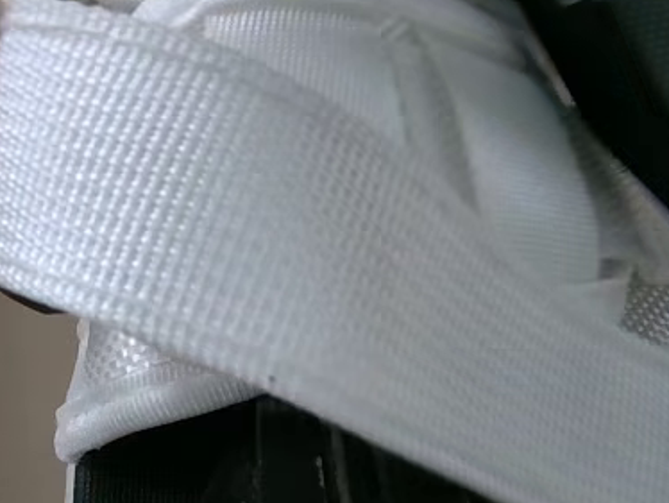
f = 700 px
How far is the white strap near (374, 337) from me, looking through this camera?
5.9 centimetres
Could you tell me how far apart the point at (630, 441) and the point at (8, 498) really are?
9.0 centimetres
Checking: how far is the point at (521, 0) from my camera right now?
8.8 centimetres
